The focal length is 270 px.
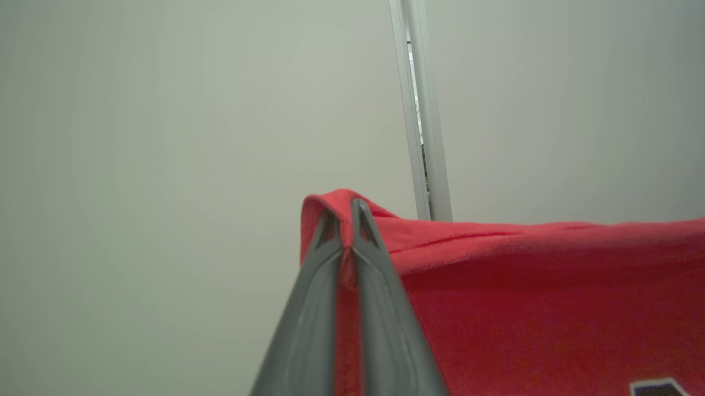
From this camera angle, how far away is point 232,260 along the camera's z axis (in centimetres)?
48.9

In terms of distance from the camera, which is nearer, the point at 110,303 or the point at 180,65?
the point at 110,303

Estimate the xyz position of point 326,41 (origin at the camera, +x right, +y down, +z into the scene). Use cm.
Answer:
(-5.3, -31.1, 56.3)

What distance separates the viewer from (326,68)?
1.832ft

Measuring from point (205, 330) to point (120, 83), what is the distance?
1.563 ft

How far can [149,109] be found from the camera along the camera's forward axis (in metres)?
0.484

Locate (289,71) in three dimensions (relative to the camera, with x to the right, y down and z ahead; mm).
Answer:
(-126, -239, 543)

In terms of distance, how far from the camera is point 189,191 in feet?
1.592

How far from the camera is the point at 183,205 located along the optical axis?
48.1 cm

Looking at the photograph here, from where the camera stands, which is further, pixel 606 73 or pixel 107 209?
pixel 606 73

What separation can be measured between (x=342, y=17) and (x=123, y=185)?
1.773ft

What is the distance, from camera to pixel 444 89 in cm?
60.0

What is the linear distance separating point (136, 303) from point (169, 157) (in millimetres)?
263

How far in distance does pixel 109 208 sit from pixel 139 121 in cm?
16.2

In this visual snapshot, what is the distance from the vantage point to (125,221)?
46.0cm

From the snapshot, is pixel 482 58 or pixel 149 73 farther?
pixel 482 58

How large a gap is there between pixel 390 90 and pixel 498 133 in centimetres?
26.8

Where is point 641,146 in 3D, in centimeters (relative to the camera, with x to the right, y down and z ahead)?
(73.4, -10.9, 64.7)

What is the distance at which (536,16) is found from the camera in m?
0.610

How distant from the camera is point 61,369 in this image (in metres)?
0.423

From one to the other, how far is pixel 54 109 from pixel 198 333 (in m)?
0.476
